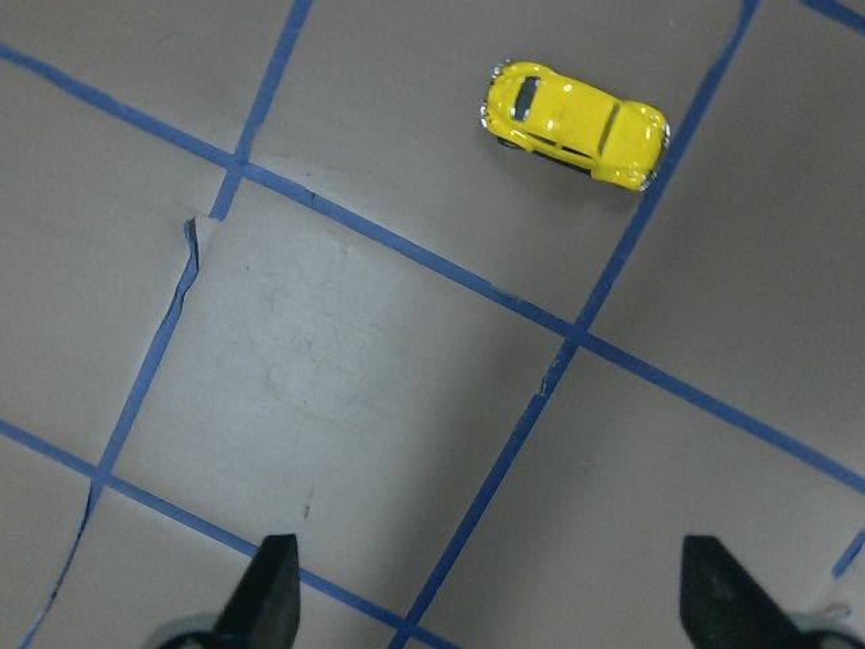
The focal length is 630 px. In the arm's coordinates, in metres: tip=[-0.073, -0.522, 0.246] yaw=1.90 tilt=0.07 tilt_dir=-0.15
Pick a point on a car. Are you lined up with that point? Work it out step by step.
Car: at (538, 111)
Where the gripper would land: (466, 351)
Error right in the image ≈ 0.041 m
Error up in the image ≈ 0.145 m
Image right, in the arm's axes = (cos(yaw), sin(yaw)) = (cos(1.90), sin(1.90)) = (-0.323, 0.946)
Image up, in the arm's axes = (-sin(yaw), cos(yaw)) = (-0.946, -0.323)
Move = error right × image right + error up × image up = 0.041 × (-0.323, 0.946) + 0.145 × (-0.946, -0.323) = (-0.150, -0.008) m
Goal = tip + move = (-0.073, -0.522) + (-0.150, -0.008) = (-0.223, -0.530) m
Length of the move = √((-0.150)² + (-0.008)²) = 0.150 m
Lined up (within 0.02 m)? 0.150 ≥ 0.02, so no
